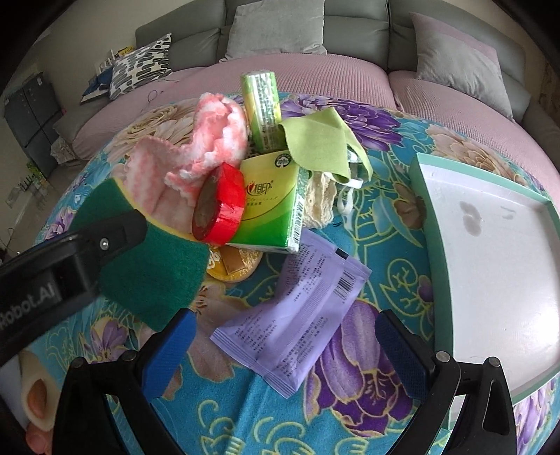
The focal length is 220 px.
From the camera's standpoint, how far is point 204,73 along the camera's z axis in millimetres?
508

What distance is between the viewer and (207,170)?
13.1 cm

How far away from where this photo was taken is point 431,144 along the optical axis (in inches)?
8.65

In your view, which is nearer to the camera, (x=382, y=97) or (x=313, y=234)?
(x=313, y=234)

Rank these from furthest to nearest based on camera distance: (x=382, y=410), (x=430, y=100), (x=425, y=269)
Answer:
(x=430, y=100) → (x=425, y=269) → (x=382, y=410)

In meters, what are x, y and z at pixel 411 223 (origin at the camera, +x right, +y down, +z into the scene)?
(0.112, -0.021, 0.165)

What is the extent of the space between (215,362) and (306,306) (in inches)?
2.96

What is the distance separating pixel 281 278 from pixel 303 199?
0.052 metres

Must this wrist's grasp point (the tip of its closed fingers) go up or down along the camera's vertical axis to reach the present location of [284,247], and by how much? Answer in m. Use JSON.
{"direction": "up", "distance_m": 0.036}

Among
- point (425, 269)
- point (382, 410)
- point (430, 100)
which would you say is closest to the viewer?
point (382, 410)

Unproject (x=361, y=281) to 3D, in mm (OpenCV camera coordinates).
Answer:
(52, 23, 138)

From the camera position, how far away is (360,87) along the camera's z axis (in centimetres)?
34.9

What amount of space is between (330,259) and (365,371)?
0.080m

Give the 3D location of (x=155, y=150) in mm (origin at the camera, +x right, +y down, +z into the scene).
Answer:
(-104, -78, 138)

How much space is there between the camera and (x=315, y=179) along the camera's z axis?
149 mm

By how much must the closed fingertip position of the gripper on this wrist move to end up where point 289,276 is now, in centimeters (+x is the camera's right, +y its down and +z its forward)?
(0.2, -1.9, 0.2)

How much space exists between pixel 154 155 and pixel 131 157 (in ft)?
0.194

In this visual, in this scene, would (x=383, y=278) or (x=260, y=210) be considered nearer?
(x=260, y=210)

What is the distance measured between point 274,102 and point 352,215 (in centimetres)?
11.0

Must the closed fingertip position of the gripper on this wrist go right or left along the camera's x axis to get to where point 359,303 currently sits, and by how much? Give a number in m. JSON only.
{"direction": "right", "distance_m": 0.051}

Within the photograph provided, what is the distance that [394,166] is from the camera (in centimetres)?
20.0

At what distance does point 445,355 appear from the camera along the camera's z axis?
0.061 metres

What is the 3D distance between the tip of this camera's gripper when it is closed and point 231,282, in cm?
4.5

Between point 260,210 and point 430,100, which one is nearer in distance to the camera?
point 260,210

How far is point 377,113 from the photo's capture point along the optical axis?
26.3 centimetres

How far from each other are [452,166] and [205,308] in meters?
0.269

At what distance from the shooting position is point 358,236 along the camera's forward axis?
6.44 inches
